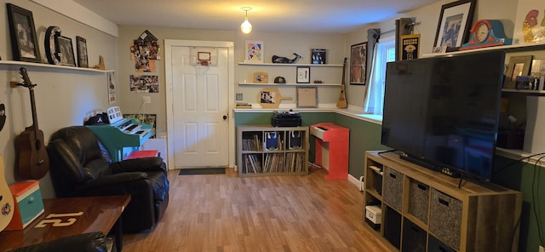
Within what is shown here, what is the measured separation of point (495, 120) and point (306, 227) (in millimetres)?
1893

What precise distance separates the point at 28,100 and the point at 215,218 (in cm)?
192

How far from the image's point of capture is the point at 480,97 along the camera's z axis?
6.97 feet

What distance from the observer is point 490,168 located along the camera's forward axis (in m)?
2.05

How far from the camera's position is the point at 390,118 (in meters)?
3.15

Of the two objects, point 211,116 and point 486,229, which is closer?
point 486,229

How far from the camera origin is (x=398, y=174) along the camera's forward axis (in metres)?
2.76

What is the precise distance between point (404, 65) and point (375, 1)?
2.49 feet

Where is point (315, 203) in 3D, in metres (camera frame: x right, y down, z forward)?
(0.49, 0.89, 3.92)

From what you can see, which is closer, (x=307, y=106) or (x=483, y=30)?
(x=483, y=30)

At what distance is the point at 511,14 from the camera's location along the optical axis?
97.3 inches

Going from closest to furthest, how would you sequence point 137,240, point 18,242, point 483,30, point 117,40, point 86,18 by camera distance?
point 18,242 < point 483,30 < point 137,240 < point 86,18 < point 117,40

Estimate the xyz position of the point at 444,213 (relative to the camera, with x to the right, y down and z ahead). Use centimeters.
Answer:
(113, 57, 225)

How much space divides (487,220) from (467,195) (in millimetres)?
206

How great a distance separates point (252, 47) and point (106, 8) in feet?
7.05

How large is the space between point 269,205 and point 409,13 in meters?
2.61

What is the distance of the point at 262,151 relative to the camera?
197 inches

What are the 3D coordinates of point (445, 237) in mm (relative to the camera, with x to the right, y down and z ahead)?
(1133, 732, 2242)

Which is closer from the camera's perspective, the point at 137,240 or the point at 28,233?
the point at 28,233

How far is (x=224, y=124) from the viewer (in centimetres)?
538

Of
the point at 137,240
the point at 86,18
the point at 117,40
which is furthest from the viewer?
the point at 117,40

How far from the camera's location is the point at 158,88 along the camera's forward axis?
514cm

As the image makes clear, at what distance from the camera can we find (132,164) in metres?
3.57
